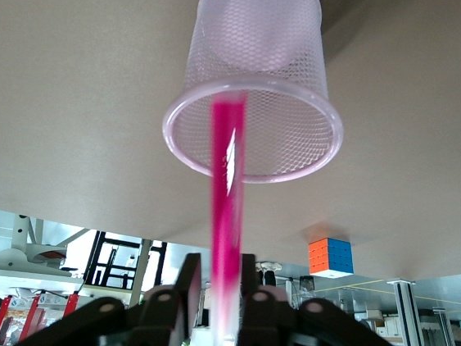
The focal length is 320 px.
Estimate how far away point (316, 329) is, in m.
0.101
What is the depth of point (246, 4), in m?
0.143
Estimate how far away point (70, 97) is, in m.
0.280
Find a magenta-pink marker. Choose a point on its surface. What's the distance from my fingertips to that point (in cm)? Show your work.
Where the fingertips would meet: pixel (220, 272), depth ≈ 16.4 cm
Magenta-pink marker: pixel (229, 106), depth ≈ 12.3 cm
Forward = object depth − fingertip depth = 12.3 − 16.4 = -4.1 cm
Right of the fingertips ≈ 0.6 cm
Down from the fingertips ≈ -8.0 cm
Straight-line distance = √(forward² + right² + down²) = √((-4.1)² + 0.6² + (-8.0)²) = 9.0 cm
